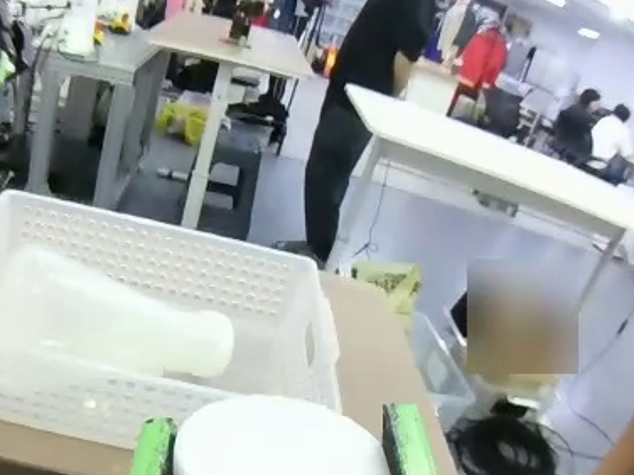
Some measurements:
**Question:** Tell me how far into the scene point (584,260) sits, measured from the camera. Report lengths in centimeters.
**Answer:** About 438.3 cm.

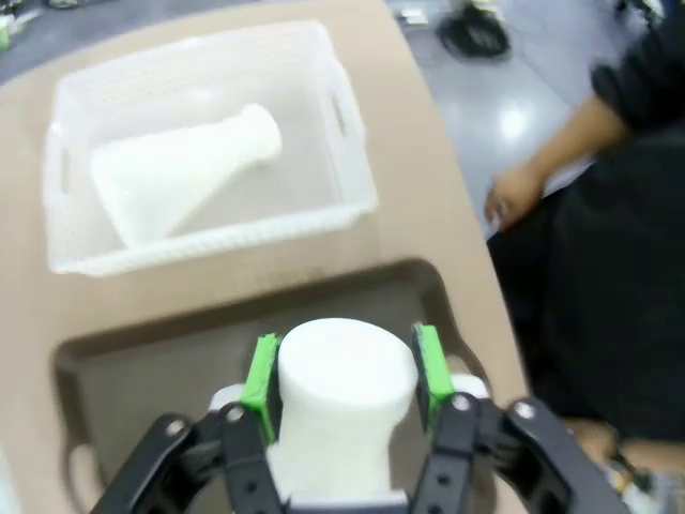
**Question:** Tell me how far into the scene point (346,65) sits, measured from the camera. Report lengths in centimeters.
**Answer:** About 43.4 cm.

